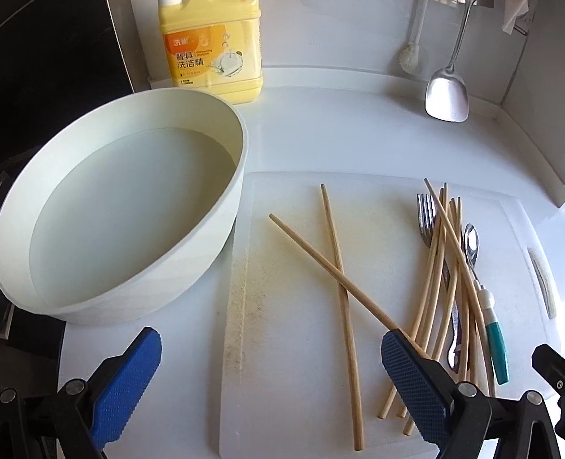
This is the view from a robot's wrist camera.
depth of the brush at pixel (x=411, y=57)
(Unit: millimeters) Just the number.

382

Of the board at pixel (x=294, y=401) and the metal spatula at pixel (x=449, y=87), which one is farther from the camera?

metal spatula

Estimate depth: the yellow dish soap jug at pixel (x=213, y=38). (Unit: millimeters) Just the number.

299

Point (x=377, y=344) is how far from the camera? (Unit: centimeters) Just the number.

18.7

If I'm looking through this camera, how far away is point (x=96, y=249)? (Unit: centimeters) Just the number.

21.9

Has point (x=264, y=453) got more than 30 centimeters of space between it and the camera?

No.

